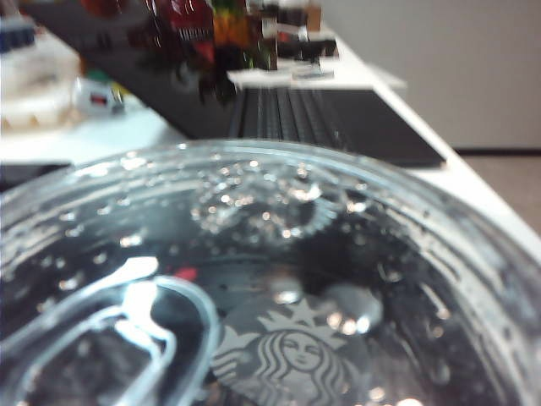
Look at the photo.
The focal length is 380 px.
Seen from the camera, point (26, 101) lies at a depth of 18.1 in.
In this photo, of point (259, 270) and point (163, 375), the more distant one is point (259, 270).
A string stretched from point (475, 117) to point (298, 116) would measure 68.3 in.
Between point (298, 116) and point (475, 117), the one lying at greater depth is point (475, 117).
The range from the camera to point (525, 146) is 78.2 in.
